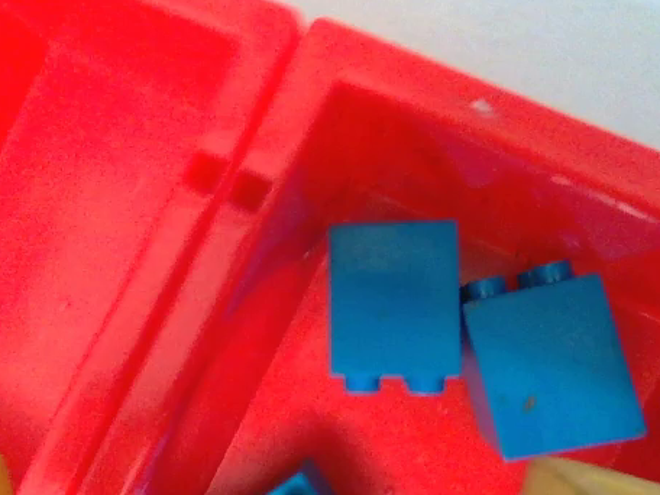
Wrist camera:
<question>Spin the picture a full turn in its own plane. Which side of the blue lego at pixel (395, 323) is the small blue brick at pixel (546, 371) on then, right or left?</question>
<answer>right</answer>
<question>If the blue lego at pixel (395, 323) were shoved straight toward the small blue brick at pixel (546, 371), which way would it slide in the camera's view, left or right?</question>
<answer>right</answer>
